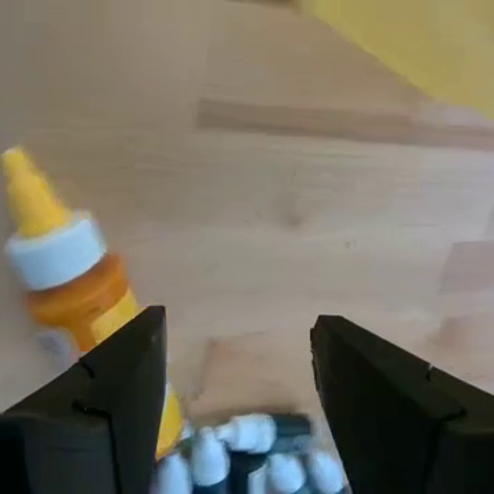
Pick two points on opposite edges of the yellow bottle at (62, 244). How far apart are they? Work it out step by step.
Real size: about 2.7 cm
Opposite edges: (13, 264), (98, 230)
Apparent size = sqrt((98 - 13)^2 + (264 - 230)^2) = 92 px
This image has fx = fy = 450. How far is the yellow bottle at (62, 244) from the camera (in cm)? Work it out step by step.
Depth = focal length * real size / apparent size = 450 * 2.7 / 92 = 13.2 cm
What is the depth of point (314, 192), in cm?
18.2
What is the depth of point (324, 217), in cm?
18.8
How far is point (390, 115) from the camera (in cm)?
17.9
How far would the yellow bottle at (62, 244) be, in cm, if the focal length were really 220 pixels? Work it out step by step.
Depth = focal length * real size / apparent size = 220 * 2.7 / 92 = 6.5 cm
